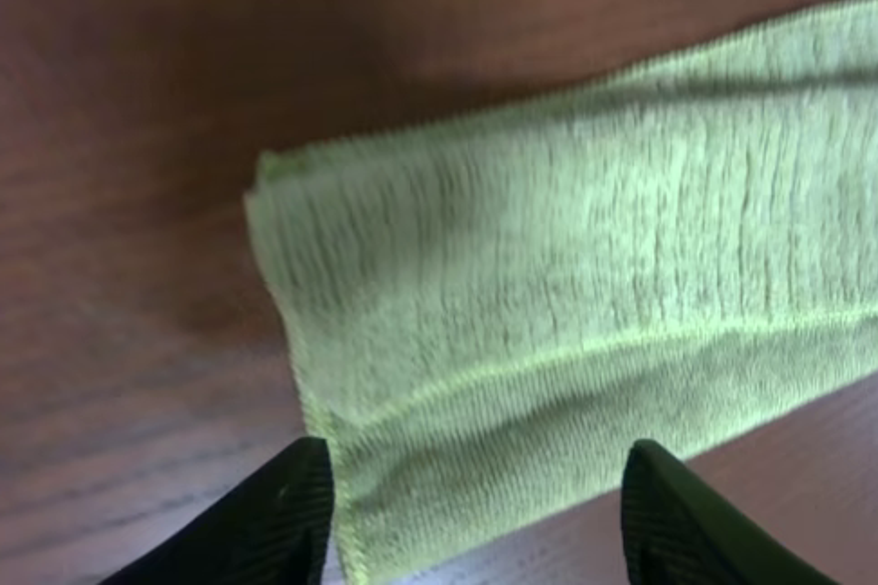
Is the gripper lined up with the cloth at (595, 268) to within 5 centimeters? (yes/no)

Yes.

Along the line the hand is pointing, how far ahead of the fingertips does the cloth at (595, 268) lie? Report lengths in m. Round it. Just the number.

0.08

